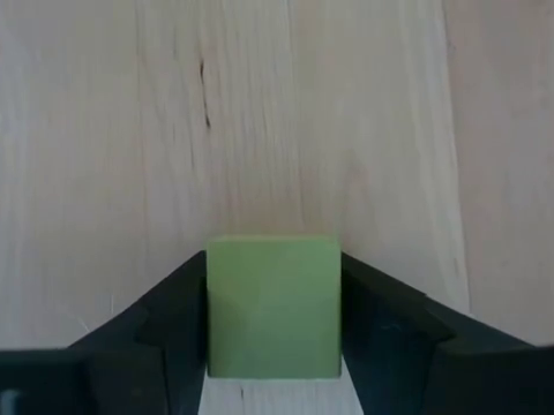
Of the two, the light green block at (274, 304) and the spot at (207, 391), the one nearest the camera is the light green block at (274, 304).
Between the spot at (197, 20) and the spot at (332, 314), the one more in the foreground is the spot at (332, 314).
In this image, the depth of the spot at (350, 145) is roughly 11.1cm.
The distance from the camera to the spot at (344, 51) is 11.3cm.
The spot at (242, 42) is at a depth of 11.1cm.
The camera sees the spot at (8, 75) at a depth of 10.6cm.
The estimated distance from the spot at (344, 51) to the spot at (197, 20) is 4.5cm.
